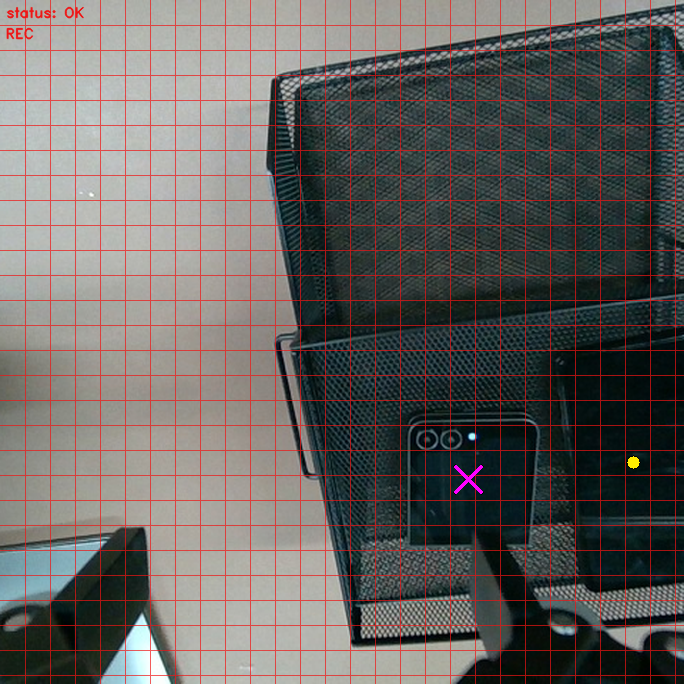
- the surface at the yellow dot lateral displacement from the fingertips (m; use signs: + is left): -0.17
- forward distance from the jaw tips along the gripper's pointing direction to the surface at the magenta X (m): 0.14
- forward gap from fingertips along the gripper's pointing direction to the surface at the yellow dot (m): 0.14
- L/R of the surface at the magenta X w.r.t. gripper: right
